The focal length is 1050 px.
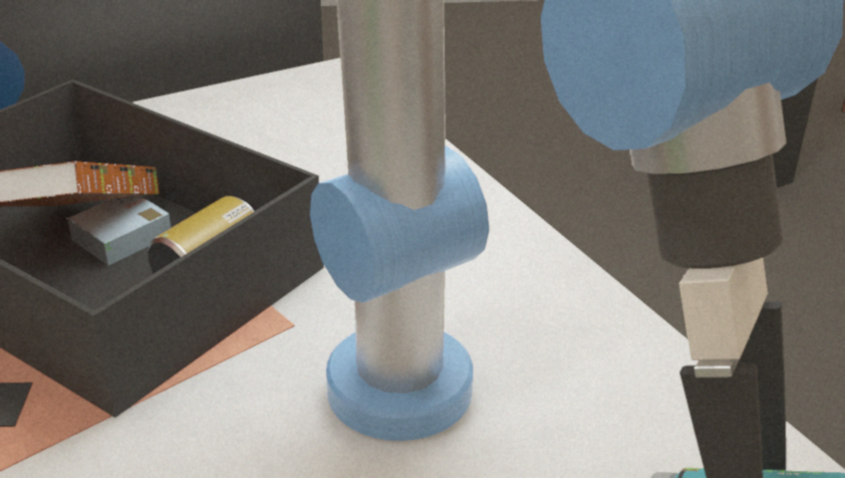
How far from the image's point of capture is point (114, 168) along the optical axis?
1130 mm

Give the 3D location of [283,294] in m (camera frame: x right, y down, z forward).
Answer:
(-0.150, 0.060, 1.126)

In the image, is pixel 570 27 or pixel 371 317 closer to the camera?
pixel 570 27

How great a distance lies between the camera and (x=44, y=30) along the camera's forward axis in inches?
60.06

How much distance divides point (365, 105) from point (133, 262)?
1.583ft

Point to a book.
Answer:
[74,183]

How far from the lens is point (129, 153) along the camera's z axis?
129.1cm

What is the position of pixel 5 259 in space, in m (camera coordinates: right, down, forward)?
(-0.469, 0.023, 1.177)

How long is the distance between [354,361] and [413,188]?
22.5 centimetres

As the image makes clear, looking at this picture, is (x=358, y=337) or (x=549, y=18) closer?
(x=549, y=18)

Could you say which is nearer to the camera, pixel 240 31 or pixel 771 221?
pixel 771 221

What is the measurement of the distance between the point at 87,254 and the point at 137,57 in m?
0.526

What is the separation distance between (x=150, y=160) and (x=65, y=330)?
36.7 cm

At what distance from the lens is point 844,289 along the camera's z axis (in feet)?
7.230

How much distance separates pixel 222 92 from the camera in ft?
5.092

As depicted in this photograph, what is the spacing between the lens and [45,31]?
1.527 m

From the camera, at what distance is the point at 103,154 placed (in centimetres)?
132.6

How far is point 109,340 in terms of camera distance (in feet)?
3.047
